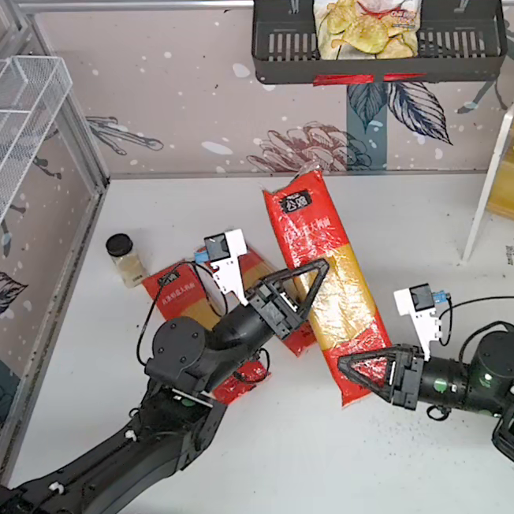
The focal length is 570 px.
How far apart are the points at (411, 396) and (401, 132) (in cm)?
67.5
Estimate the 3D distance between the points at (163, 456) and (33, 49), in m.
0.766
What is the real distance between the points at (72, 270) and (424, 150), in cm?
76.6
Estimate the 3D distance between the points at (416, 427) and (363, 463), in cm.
9.9
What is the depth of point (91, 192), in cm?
127.1
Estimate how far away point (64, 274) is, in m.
1.139
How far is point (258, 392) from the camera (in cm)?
91.3
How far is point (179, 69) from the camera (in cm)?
109.4
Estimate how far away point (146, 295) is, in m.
1.041
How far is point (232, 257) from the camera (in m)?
0.681
